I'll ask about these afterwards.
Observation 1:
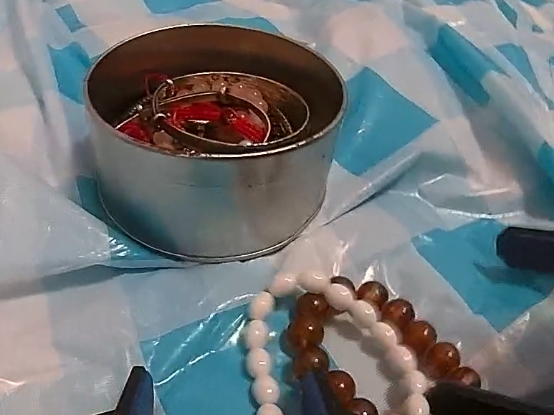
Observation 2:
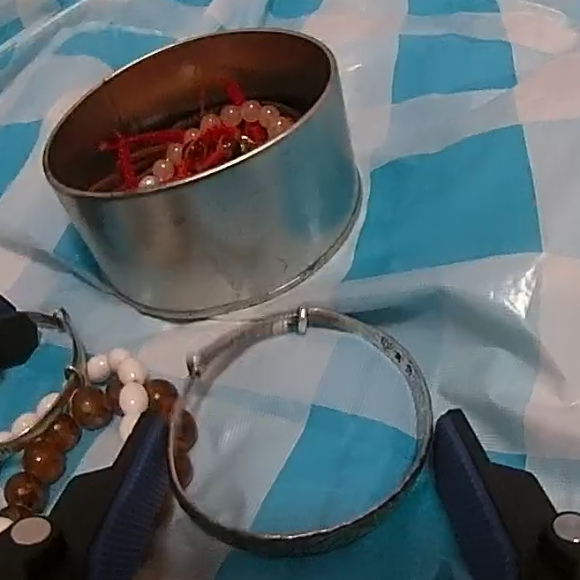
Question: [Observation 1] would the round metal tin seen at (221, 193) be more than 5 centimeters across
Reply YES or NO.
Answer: YES.

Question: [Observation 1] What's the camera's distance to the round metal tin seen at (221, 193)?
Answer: The round metal tin seen at (221, 193) sits about 13.5 centimeters away.

